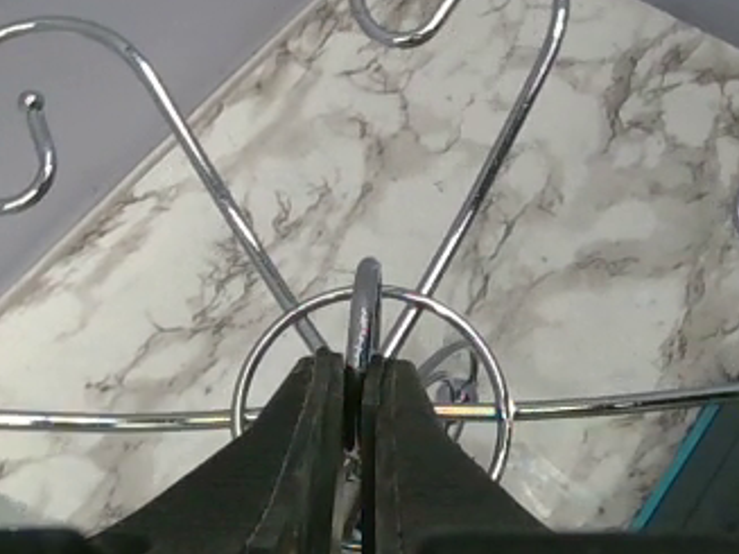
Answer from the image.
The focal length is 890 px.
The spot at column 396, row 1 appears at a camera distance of 26.1 inches.
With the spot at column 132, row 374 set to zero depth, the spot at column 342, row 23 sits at 4.7 inches.
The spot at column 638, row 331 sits 20.9 inches from the camera.
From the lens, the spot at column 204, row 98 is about 24.9 inches away.
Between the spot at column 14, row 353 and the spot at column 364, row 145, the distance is 10.3 inches.
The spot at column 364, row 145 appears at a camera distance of 23.8 inches.
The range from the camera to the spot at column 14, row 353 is 21.6 inches.
